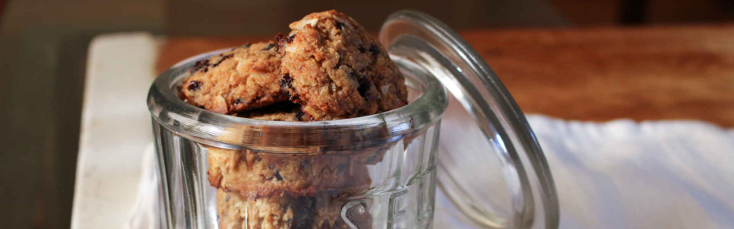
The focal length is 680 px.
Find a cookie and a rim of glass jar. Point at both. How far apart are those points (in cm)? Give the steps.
Cookie: pixel (286, 173), depth: about 25.2 cm
Rim of glass jar: pixel (295, 130), depth: about 24.1 cm
Gap across the image: about 1.7 cm
Depth gap = 25.2 - 24.1 = 1.1 cm
Distance = sqrt(gap across the image^2 + depth gap^2) = sqrt(1.7^2 + 1.1^2) = 2.0 cm
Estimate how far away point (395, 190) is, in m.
0.280
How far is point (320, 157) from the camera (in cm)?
25.1
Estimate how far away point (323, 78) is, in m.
0.250
